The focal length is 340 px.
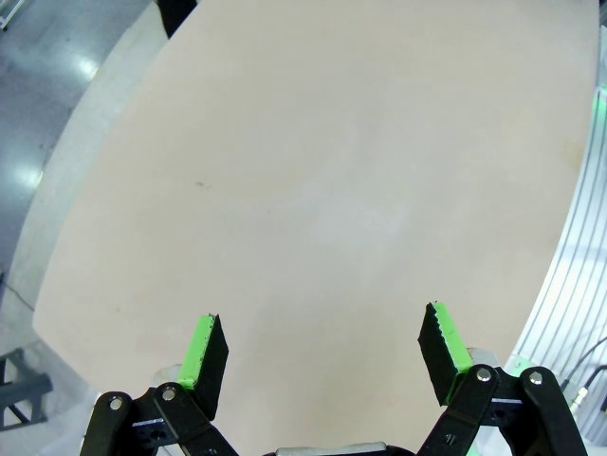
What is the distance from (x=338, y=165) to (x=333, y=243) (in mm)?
89

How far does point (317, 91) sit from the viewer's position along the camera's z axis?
40.0 cm

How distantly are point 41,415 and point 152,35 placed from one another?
7.337 feet

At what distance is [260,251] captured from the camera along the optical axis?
386 millimetres

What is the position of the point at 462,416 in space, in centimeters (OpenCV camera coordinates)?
(4.1, 4.8, 7.4)

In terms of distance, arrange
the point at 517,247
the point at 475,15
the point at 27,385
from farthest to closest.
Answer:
the point at 27,385, the point at 475,15, the point at 517,247

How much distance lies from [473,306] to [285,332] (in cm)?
21.8

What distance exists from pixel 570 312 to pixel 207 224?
610mm

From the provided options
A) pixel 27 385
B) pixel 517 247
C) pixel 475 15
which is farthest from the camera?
pixel 27 385

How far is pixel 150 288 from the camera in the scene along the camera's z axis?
393 mm

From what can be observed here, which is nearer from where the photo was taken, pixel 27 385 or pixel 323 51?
pixel 323 51

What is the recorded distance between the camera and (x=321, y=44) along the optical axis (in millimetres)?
407

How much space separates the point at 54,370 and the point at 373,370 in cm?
184.9

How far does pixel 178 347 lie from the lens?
0.38 metres

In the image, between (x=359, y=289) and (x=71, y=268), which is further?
(x=71, y=268)

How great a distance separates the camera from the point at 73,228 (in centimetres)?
41.2

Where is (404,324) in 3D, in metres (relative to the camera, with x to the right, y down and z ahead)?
(0.113, 0.102, 0.364)

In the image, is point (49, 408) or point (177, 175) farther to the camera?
point (49, 408)

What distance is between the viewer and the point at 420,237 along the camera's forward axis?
37.2 cm

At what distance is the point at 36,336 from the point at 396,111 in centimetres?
202.1

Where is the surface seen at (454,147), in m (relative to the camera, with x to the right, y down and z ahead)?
(0.182, -0.102, 0.379)

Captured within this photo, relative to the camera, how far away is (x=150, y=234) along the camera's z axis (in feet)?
1.31

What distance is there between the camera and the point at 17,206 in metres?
1.45
